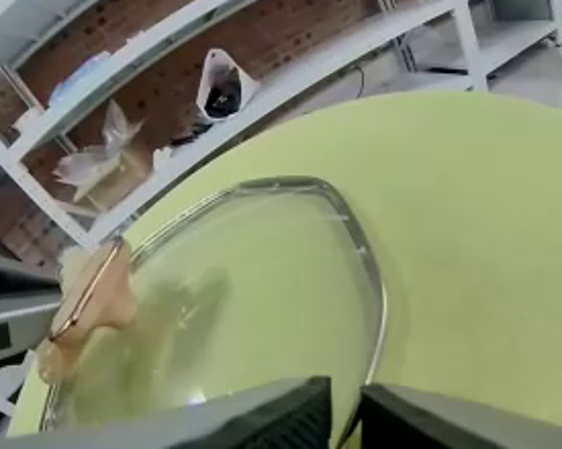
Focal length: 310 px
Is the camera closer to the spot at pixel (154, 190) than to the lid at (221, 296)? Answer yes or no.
No.
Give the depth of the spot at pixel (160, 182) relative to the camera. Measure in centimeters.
119.3 centimeters.
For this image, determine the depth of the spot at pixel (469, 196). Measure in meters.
0.150 meters.
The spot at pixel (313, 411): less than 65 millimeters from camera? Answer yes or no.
No.
